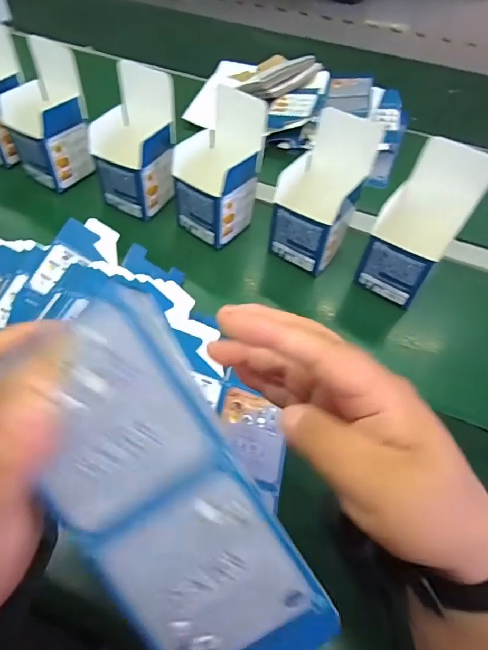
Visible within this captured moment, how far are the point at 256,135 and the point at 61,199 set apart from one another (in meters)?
0.330

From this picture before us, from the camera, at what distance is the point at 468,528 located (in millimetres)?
204

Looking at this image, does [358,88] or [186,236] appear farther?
[358,88]

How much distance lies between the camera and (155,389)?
0.581ft

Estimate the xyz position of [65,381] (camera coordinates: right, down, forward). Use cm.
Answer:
(-7.8, 2.4, 17.6)

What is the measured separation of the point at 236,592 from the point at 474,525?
116 mm

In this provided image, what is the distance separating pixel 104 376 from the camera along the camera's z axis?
0.576 feet

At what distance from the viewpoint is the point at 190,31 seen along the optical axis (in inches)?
32.04

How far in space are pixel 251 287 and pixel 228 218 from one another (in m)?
0.136

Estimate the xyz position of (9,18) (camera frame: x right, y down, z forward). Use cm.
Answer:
(-56.0, -73.3, 92.9)

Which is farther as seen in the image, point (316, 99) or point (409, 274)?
point (316, 99)

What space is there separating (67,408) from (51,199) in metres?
0.556

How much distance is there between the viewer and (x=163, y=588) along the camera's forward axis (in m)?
0.189

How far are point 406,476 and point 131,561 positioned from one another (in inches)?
5.11

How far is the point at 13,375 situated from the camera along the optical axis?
178 mm

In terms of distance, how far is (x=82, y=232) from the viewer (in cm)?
48.5

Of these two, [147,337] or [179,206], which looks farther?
[179,206]

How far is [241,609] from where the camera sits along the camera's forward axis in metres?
0.190

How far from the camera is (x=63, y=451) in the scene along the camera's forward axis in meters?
0.177

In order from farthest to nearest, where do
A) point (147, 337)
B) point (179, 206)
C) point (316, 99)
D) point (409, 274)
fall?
point (316, 99) > point (179, 206) > point (409, 274) > point (147, 337)

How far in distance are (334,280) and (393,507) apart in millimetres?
479

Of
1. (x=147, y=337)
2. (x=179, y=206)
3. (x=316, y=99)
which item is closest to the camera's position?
(x=147, y=337)

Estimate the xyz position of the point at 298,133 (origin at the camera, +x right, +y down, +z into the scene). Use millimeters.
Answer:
(92, -328, 698)
